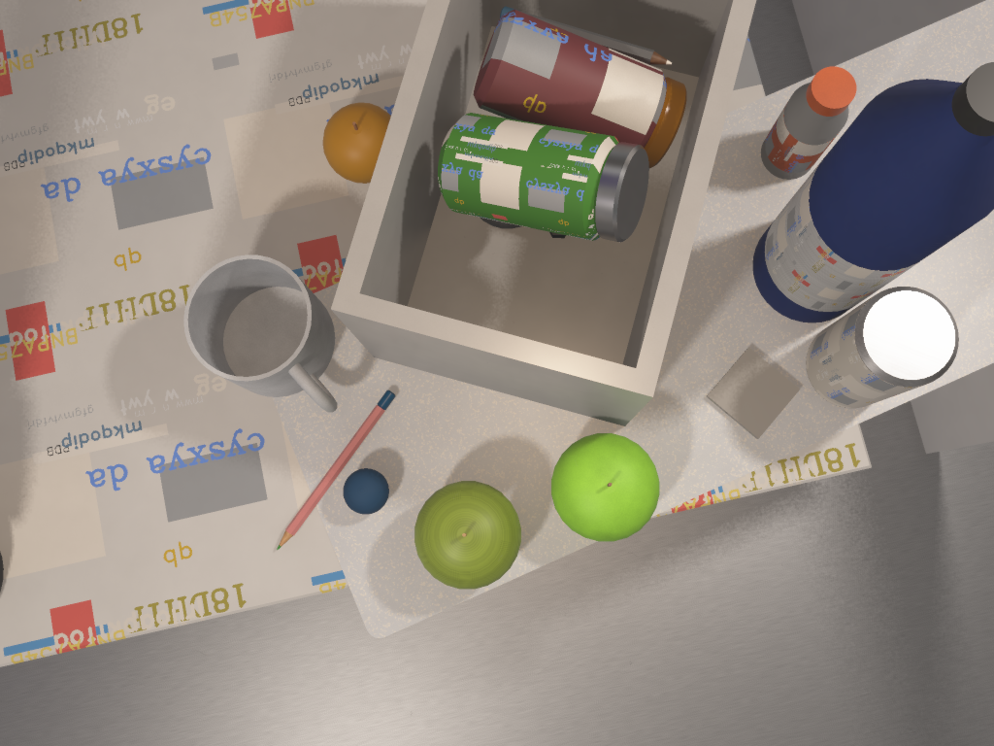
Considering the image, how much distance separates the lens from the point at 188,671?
140.3cm

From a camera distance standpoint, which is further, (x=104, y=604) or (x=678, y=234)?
(x=104, y=604)

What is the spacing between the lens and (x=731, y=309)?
76.2 centimetres

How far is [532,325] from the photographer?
761 millimetres

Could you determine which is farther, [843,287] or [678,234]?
[843,287]

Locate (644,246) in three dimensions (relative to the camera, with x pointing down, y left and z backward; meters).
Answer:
(-0.099, -0.114, -0.768)

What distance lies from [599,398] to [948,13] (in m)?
0.749

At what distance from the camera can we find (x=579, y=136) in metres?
0.598

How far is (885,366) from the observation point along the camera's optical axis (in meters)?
0.629

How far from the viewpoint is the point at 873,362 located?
0.630 m

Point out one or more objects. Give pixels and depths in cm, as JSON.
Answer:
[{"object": "can", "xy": [883, 348], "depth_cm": 63.1}, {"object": "mug", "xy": [261, 328], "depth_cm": 76.6}]

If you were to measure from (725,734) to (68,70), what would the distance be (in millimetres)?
1148

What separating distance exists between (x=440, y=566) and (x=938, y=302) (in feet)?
1.217

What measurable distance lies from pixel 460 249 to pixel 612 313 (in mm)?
129

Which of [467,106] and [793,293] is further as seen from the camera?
[467,106]

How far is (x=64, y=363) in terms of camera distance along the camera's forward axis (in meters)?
0.771

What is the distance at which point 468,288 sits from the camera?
2.518 ft

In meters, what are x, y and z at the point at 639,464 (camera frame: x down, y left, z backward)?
(0.063, -0.098, -0.682)
